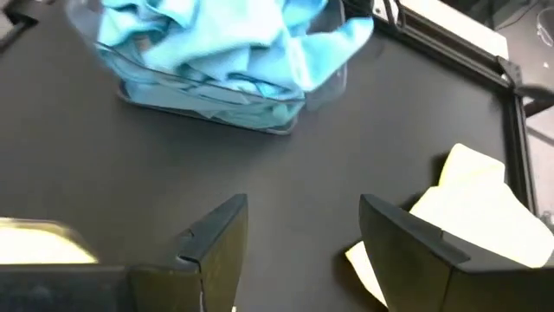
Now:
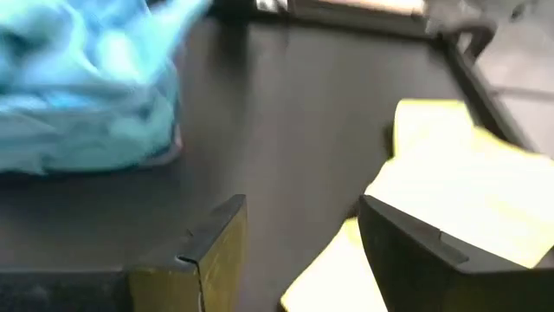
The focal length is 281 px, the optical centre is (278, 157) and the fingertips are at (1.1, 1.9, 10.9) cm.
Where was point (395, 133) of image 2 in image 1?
[444, 168]
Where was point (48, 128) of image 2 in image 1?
[244, 101]
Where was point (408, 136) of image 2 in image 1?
[453, 174]
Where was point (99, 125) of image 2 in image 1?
[268, 106]
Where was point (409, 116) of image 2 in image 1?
[460, 160]
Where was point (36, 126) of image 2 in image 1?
[240, 98]
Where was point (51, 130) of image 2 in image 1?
[244, 102]
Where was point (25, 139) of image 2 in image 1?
[224, 102]
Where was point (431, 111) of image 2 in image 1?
[479, 163]
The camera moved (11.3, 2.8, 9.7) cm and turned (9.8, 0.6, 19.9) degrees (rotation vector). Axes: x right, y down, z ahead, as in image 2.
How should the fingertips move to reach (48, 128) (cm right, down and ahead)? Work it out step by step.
Match in image 1: (244, 101)
Lens distortion: small
With the camera's turn undone = (244, 101) rotated by (-9.8, -0.6, -19.9) degrees = (233, 164)
Parallax in x = 233 - 48 = 185 px
Pixels from centre = 233 - 278 = -45 px
Depth = (focal length × move right - pixels from centre × move ahead) / parallax = (281 × 11.3 - (-45) × 9.7) / 185 = (3175.3 - (-436.5)) / 185 = 3611.8 / 185 = 19.5 cm
Right of the camera ≈ -16.2 cm
Down from the camera ≈ -2.1 cm
Offset = (right, down, depth) - fingertips = (-16.2, -2.1, 19.5) - (1.1, 1.9, 10.9) = (-17.3, -4.0, 8.6) cm
Would the fingertips close on that exact spot? no
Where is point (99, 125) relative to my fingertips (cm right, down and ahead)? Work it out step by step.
Match in image 1: (268, 106)
Lens distortion: small
With the camera's turn undone = (268, 106) rotated by (-9.8, -0.6, -19.9) degrees = (257, 160)
Parallax in x = 257 - 99 = 158 px
Pixels from centre = 257 - 278 = -21 px
Depth = (focal length × move right - pixels from centre × move ahead) / parallax = (281 × 11.3 - (-21) × 9.7) / 158 = (3175.3 - (-203.7)) / 158 = 3379 / 158 = 21.4 cm
Right of the camera ≈ -13.8 cm
Down from the camera ≈ -2.5 cm
Offset = (right, down, depth) - fingertips = (-13.8, -2.5, 21.4) - (1.1, 1.9, 10.9) = (-14.9, -4.4, 10.5) cm
Would the fingertips close on that exact spot? no
